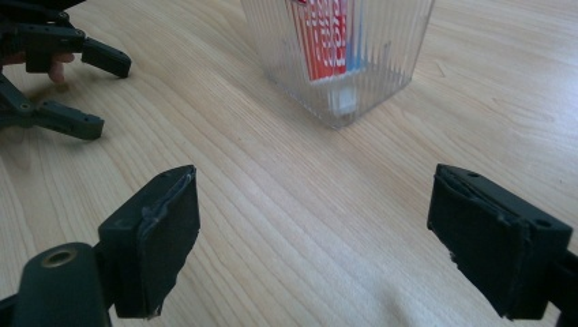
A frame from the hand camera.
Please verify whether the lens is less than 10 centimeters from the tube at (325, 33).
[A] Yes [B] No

B

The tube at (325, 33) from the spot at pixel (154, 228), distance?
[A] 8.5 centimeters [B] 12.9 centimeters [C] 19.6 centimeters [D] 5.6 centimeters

B

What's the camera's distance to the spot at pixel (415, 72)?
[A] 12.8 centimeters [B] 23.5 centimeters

B

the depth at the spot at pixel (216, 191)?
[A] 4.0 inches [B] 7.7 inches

B

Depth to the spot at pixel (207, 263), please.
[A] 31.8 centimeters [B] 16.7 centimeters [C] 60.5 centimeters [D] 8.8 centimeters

B

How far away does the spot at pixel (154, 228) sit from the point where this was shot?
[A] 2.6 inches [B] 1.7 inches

A

